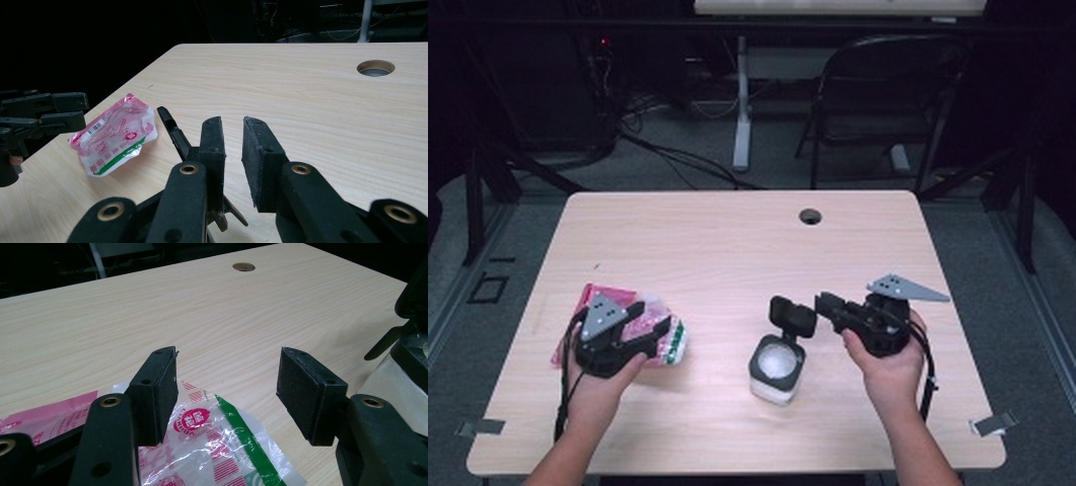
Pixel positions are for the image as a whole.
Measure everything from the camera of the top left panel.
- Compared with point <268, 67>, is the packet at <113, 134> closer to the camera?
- yes
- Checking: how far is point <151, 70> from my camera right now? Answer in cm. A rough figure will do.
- 62 cm from the camera.
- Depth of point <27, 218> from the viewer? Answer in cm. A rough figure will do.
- Roughly 34 cm.
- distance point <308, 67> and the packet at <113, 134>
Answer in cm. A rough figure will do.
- The distance is about 37 cm.
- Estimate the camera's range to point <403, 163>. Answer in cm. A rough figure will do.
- 23 cm from the camera.
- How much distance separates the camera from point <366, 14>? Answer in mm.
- I'd say 1324 mm.
